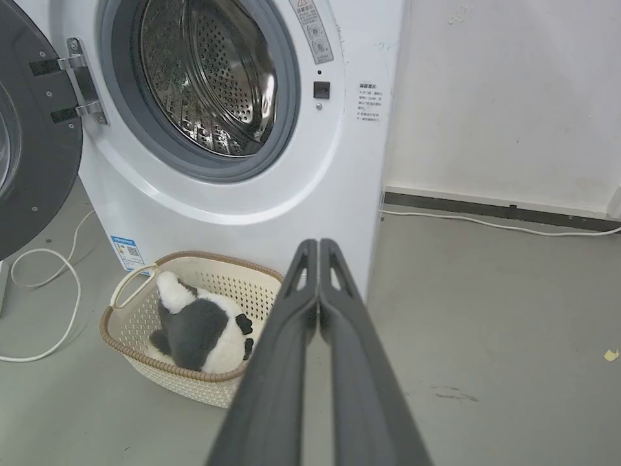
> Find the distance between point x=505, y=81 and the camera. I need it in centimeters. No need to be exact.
79
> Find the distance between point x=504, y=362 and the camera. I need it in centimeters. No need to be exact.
62
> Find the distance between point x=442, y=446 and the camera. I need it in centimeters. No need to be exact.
51
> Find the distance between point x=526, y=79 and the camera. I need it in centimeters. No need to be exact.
78
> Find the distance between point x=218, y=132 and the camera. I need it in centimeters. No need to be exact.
56
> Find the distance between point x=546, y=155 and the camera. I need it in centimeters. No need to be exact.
87
